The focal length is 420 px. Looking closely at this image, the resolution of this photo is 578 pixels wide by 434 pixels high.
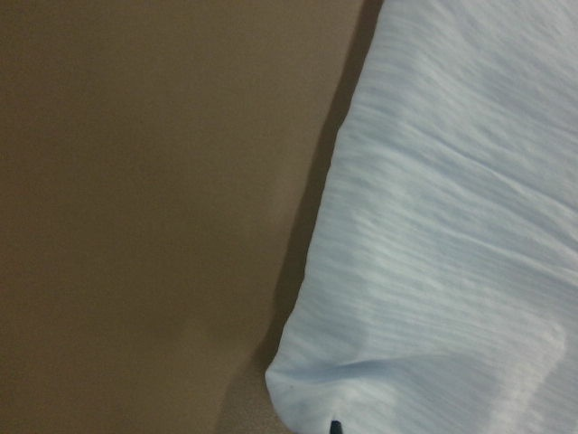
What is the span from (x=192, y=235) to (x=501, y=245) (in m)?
0.13

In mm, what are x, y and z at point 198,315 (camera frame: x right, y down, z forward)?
(-33, 35, 154)

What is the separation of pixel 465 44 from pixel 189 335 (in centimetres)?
15.5

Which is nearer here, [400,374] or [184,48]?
[184,48]

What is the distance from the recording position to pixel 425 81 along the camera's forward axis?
16.3 centimetres

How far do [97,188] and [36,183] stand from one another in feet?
0.06

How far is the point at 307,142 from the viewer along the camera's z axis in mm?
157

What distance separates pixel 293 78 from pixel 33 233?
10.4cm

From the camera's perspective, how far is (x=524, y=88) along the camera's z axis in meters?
0.17

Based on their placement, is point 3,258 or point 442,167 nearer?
point 3,258

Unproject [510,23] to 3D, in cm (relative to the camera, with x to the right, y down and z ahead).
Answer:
(9.0, -8.0, 16.9)

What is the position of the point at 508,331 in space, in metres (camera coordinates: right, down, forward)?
(0.093, 0.048, 0.179)

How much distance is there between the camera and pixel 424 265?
0.547 feet

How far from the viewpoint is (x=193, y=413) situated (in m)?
0.16

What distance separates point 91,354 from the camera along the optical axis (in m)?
0.15

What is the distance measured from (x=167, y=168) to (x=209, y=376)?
0.08 metres

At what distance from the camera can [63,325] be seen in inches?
5.69

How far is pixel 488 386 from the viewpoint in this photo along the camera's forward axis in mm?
179

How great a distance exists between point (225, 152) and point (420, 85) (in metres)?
0.08

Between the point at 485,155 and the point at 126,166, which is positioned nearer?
the point at 126,166

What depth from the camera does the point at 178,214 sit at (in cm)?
15.0
